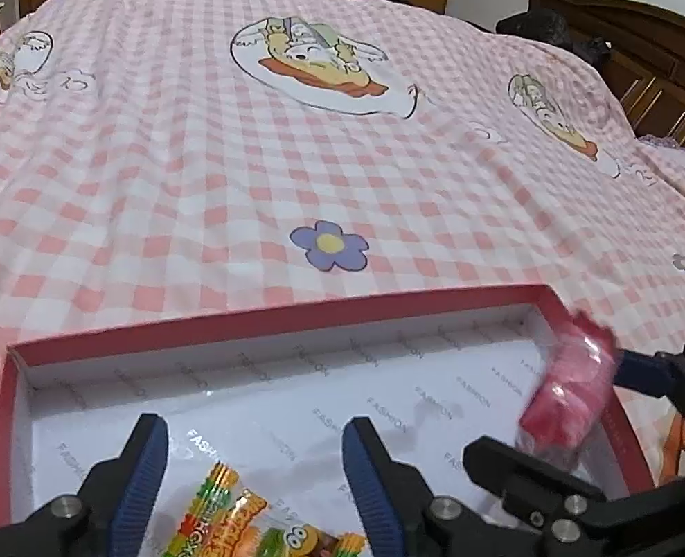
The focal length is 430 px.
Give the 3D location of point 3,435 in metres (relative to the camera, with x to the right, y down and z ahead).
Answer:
(-0.113, 0.052, 0.102)

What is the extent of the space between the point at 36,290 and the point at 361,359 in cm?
16.7

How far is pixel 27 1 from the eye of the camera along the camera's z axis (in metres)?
2.040

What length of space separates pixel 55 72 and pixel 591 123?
3.811 ft

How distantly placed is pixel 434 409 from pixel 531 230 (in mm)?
260

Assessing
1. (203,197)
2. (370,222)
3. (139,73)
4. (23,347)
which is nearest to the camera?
(23,347)

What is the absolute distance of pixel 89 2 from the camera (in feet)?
1.841

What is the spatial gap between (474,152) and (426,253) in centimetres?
23.8

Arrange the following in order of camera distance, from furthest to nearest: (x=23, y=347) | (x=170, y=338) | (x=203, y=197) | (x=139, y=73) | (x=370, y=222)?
(x=139, y=73), (x=370, y=222), (x=203, y=197), (x=170, y=338), (x=23, y=347)

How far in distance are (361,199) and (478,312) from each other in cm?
14.5

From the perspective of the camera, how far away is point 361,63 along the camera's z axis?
641 mm

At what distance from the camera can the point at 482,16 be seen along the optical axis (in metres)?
2.181

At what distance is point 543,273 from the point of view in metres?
0.318

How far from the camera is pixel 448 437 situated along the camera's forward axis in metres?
0.186

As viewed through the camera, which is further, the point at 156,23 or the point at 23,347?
the point at 156,23

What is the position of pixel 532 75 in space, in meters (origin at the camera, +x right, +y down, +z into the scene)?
(0.496, -0.502, 0.895)

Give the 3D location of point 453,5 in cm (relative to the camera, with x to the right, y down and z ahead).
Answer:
(85.7, -185.6, 241.8)

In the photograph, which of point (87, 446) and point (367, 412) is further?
point (367, 412)

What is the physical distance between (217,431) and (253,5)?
2.515 feet

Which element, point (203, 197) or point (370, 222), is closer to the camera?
point (203, 197)

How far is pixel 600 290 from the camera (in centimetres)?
31.9

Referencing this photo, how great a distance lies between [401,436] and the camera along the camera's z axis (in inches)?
7.05

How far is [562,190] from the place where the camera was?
506mm
